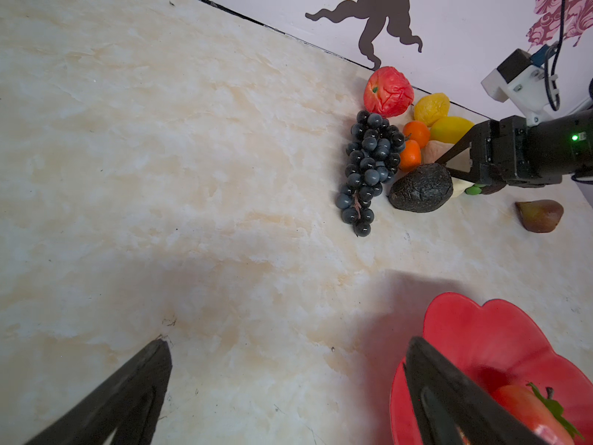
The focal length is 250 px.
How far off is pixel [192, 302] from whoever took this picture? (in inches) Roughly is fine. Answer in a sentence. -> The picture puts pixel [192, 302] at a depth of 8 inches.
How far is pixel [317, 175] from me, looking through this camera? (in inches) Roughly is fine. Answer in a sentence. -> Along the camera's viewing axis, pixel [317, 175] is 12 inches out.
What depth does the camera see pixel [318, 162] at? (in inches) Roughly is fine. Answer in a sentence. -> The distance between the lens and pixel [318, 162] is 13 inches.
Compute the depth of pixel [133, 49] in camera coordinates. (in inches) Roughly is fine. Answer in a sentence. -> Seen from the camera, pixel [133, 49] lies at a depth of 11 inches.
depth of pixel [499, 160]
(in inches) Roughly is fine. Answer in a sentence. -> Along the camera's viewing axis, pixel [499, 160] is 11 inches out.
From where this photo was taken, how far away is pixel [258, 119]? (in inches) Roughly is fine. Answer in a sentence. -> Pixel [258, 119] sits 13 inches from the camera.
Depth to pixel [431, 367], please. (in inches) Roughly is fine. Answer in a sentence. -> The estimated depth of pixel [431, 367] from the camera is 3 inches.
Next, the distance between pixel [192, 302] and pixel [499, 160]. (in inches) Roughly is fine. Answer in a sentence. -> The 3D distance between pixel [192, 302] and pixel [499, 160] comes to 14 inches.
